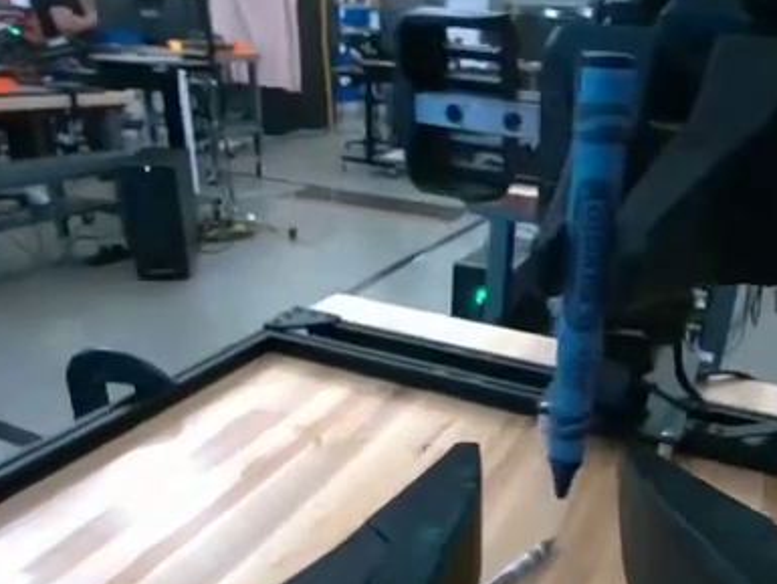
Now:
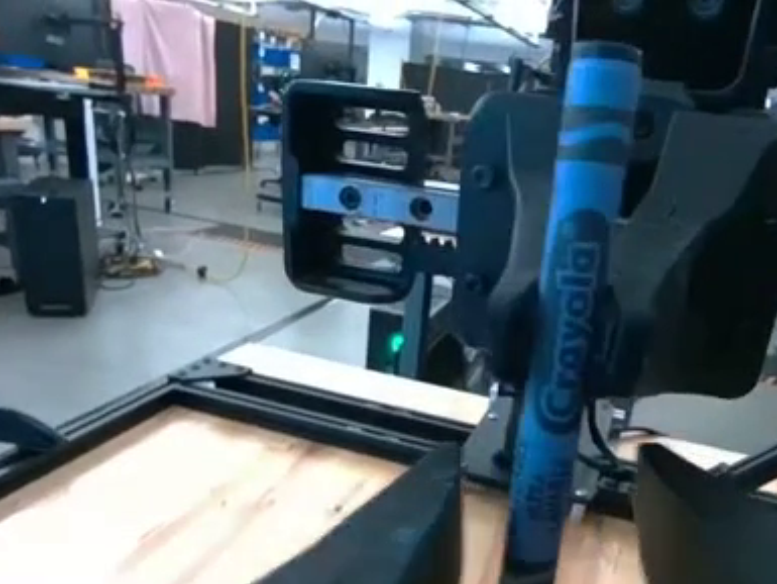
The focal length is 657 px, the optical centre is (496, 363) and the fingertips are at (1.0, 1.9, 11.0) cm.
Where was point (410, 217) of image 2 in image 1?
[504, 128]
